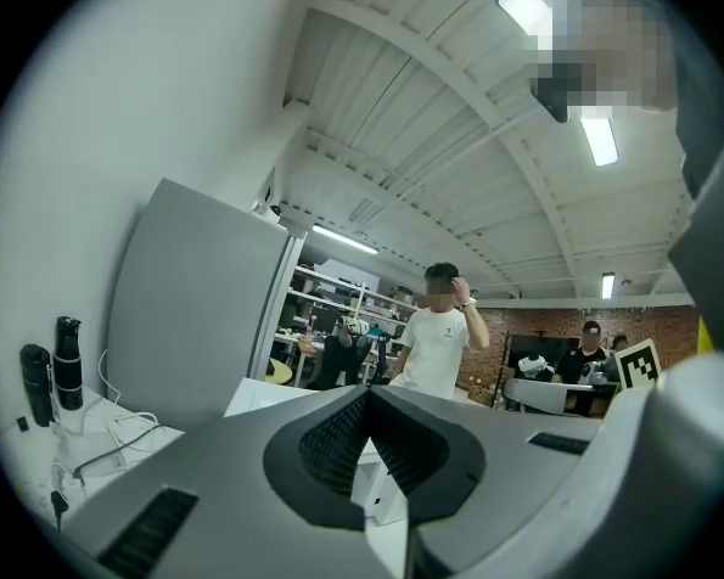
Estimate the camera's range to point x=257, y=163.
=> about 1.0 metres
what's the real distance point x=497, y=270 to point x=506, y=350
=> about 1.7 metres
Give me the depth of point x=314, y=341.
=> about 2.6 metres
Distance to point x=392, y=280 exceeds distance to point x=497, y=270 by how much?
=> about 1.2 metres
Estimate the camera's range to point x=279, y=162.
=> about 1.2 metres
